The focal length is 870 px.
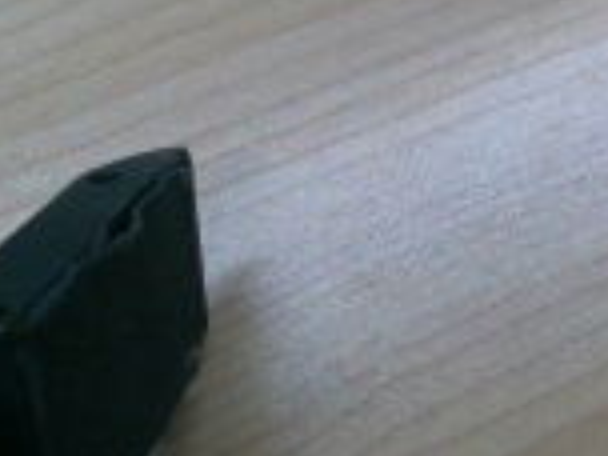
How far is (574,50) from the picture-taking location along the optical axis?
116 mm

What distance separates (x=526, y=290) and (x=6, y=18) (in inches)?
3.31

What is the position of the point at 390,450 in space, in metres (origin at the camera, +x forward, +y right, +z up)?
(0.099, 0.010, -0.025)

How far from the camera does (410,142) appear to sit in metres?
0.11

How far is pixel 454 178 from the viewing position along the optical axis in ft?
0.36

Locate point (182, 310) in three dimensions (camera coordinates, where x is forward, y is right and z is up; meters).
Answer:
(0.090, -0.012, -0.008)

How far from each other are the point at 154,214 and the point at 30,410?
0.072 ft

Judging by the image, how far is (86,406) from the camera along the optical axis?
7.3 cm

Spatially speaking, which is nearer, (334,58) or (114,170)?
(114,170)

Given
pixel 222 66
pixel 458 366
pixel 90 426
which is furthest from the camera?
pixel 222 66

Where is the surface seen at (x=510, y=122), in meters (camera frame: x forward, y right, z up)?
(0.113, 0.028, 0.014)

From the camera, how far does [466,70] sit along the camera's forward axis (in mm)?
117

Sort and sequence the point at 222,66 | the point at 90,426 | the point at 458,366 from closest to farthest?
the point at 90,426, the point at 458,366, the point at 222,66

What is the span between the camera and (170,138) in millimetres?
120

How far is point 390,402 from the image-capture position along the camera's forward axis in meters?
0.10

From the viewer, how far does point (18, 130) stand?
124mm

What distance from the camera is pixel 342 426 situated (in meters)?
0.10

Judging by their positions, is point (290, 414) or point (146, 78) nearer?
point (290, 414)

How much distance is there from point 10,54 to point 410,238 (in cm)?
6.4

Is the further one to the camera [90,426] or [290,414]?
[290,414]

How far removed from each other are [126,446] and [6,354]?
0.059 feet

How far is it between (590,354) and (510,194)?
0.02m
